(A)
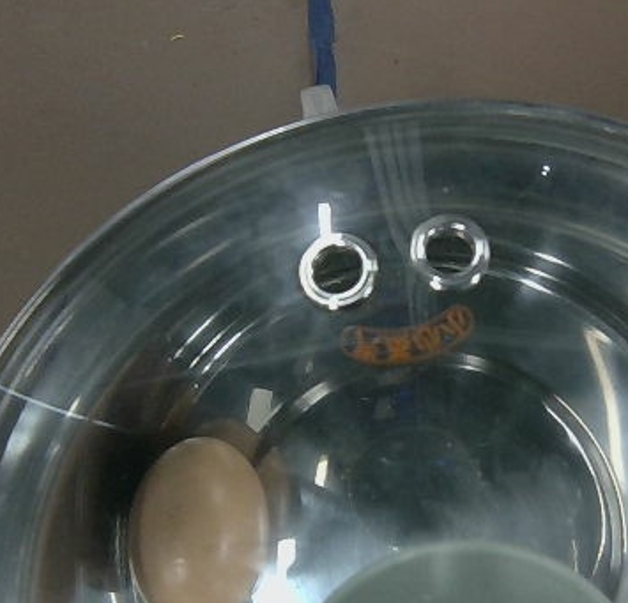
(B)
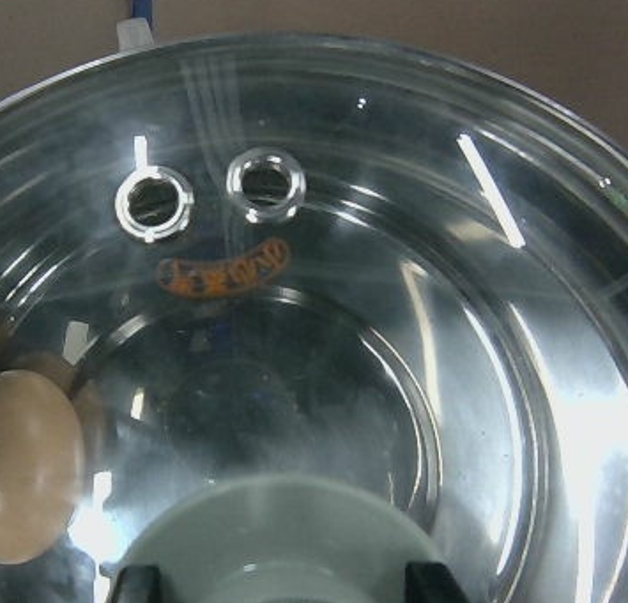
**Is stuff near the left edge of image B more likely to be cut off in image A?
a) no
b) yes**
a

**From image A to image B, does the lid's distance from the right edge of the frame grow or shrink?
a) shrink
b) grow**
b

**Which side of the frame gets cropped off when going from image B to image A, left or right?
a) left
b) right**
b

